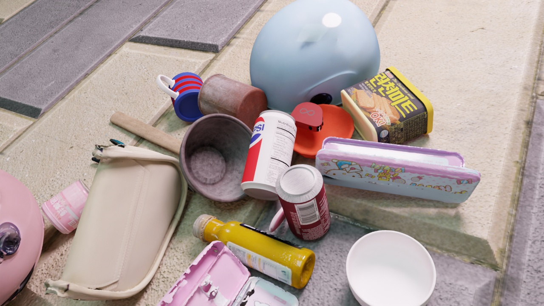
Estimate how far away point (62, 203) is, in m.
0.647
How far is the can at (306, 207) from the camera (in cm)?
54.8
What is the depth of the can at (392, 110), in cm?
66.4
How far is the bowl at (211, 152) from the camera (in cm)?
64.8
